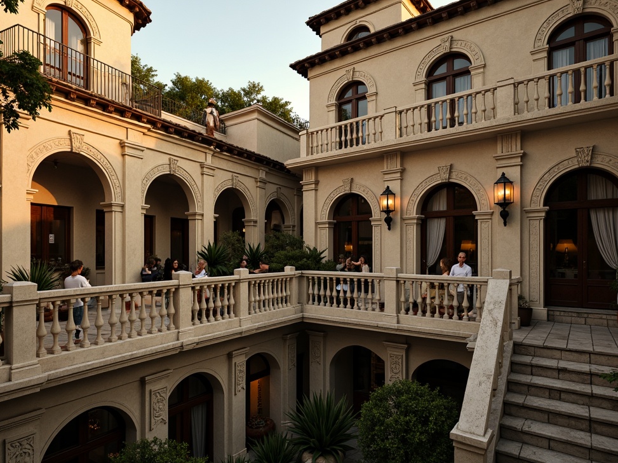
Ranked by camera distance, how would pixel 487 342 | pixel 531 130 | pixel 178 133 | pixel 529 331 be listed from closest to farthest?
1. pixel 487 342
2. pixel 529 331
3. pixel 531 130
4. pixel 178 133

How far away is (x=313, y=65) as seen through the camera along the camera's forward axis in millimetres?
15146

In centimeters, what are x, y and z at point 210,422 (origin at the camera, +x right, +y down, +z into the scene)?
(-243, 468, 993)

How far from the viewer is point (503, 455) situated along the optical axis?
544 cm

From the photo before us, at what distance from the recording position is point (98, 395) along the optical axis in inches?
284

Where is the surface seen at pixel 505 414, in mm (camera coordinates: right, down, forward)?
(2920, 2702, 6128)

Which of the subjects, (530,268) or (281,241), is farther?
(281,241)

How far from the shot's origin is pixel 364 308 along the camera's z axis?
1046cm

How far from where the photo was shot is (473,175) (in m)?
11.2

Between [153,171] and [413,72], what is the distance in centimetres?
903

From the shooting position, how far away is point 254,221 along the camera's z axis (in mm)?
16529

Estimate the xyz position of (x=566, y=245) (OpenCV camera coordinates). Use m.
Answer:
(6.41, 0.32, 10.14)

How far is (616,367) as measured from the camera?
21.1 feet

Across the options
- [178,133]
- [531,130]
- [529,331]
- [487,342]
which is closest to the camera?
[487,342]

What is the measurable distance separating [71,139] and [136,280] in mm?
4368

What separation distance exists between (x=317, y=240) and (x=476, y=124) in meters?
6.50

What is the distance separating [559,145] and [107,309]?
12.7 m

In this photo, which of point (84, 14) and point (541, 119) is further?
point (84, 14)

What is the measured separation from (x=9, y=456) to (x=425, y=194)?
1114cm

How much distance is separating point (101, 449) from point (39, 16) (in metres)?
11.0

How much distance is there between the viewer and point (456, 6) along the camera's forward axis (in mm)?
11684

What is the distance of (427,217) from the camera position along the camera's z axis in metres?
12.4

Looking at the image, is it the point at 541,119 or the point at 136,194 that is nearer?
the point at 541,119
